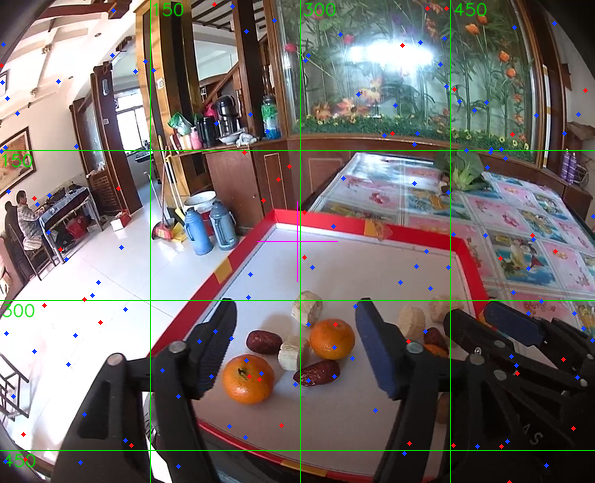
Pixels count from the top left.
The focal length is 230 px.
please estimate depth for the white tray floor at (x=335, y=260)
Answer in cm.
24.6
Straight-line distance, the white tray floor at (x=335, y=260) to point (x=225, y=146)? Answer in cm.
134.2
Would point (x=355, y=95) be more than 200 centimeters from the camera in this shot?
no
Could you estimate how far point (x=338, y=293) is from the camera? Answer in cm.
20.7
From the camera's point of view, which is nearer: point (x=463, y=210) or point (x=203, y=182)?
point (x=463, y=210)
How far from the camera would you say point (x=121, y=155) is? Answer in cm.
234.3
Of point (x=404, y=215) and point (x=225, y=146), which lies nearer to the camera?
point (x=404, y=215)
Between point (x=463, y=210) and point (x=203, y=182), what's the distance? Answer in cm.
200.0
